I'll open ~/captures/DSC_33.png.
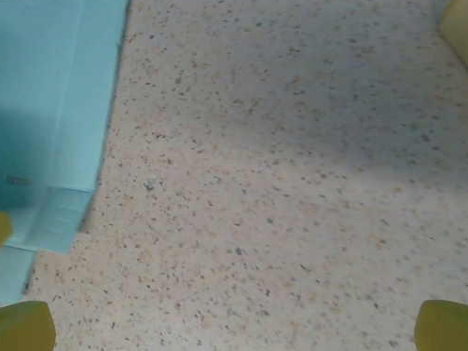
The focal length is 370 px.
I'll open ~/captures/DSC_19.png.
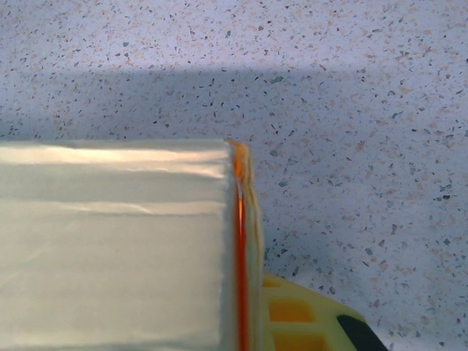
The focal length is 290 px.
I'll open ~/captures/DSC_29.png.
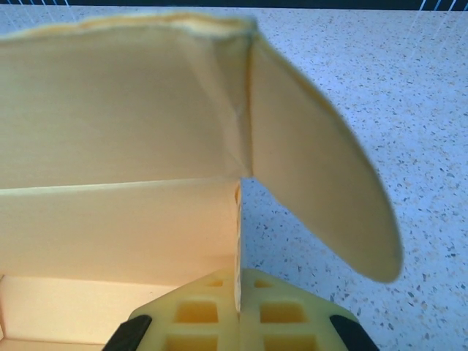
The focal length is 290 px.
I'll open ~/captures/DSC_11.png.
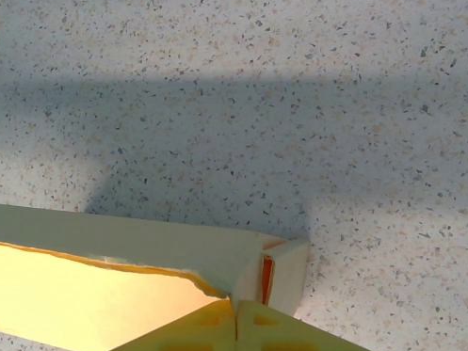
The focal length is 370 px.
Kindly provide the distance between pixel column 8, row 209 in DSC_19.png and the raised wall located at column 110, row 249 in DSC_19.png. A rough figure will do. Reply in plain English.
Roughly 6 cm.
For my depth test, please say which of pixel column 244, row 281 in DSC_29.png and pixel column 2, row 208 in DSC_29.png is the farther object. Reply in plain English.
It's pixel column 2, row 208 in DSC_29.png.
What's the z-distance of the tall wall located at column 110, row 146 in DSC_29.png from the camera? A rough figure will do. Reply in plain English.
Its depth is about 8 cm.
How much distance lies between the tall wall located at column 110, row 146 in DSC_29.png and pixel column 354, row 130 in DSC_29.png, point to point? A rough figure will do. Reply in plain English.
Just about 23 cm.
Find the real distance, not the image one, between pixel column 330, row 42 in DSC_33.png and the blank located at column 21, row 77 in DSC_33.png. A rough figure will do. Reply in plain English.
Approximately 23 cm.
